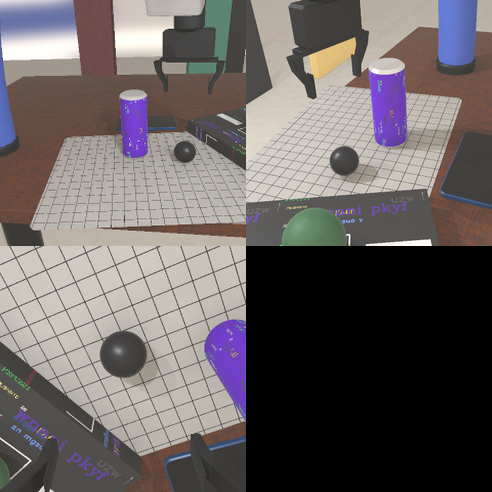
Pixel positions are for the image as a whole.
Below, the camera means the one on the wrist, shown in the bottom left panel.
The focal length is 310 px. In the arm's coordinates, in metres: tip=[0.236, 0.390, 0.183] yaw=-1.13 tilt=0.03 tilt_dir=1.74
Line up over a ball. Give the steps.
Ball: pixel (123, 354)
Going straight down, the gripper lands at: (125, 367)
Error right in the picture ≈ -0.001 m
Error up in the picture ≈ 0.013 m
Picture right, in the arm's axes = (cos(yaw), sin(yaw)) = (cos(-1.13), sin(-1.13)) = (0.427, -0.904)
Picture up, in the arm's axes = (-sin(yaw), cos(yaw)) = (0.904, 0.427)
Move = error right · picture right + error up · picture up = -0.001 · (0.427, -0.904) + 0.013 · (0.904, 0.427) = (0.011, 0.006) m
Goal = tip + move = (0.236, 0.390) + (0.011, 0.006) = (0.247, 0.396) m
Length of the move = √(0.011² + 0.006²) = 0.013 m
Lined up before moving (within 0.02 m)? 0.013 < 0.02, so yes
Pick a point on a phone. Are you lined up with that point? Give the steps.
Phone: pixel (239, 459)
Going straight down, the gripper lands at: (125, 367)
Error right in the picture ≈ 0.121 m
Error up in the picture ≈ -0.127 m
Picture right, in the arm's axes = (cos(yaw), sin(yaw)) = (cos(-1.13), sin(-1.13)) = (0.427, -0.904)
Picture up, in the arm's axes = (-sin(yaw), cos(yaw)) = (0.904, 0.427)
Move = error right · picture right + error up · picture up = 0.121 · (0.427, -0.904) + (-0.127) · (0.904, 0.427) = (-0.063, -0.164) m
Goal = tip + move = (0.236, 0.390) + (-0.063, -0.164) = (0.173, 0.226) m
Length of the move = √((-0.063)² + (-0.164)²) = 0.176 m
Lined up (within 0.02 m)? 0.176 ≥ 0.02, so no
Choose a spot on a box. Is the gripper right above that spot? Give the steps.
Box: pixel (6, 420)
Going straight down, the gripper lands at: (125, 367)
Error right in the picture ≈ -0.113 m
Error up in the picture ≈ -0.056 m
Picture right, in the arm's axes = (cos(yaw), sin(yaw)) = (cos(-1.13), sin(-1.13)) = (0.427, -0.904)
Picture up, in the arm's axes = (-sin(yaw), cos(yaw)) = (0.904, 0.427)
Move = error right · picture right + error up · picture up = -0.113 · (0.427, -0.904) + (-0.056) · (0.904, 0.427) = (-0.099, 0.078) m
Goal = tip + move = (0.236, 0.390) + (-0.099, 0.078) = (0.137, 0.468) m
Length of the move = √((-0.099)² + 0.078²) = 0.126 m
Lined up (within 0.02 m)? 0.126 ≥ 0.02, so no
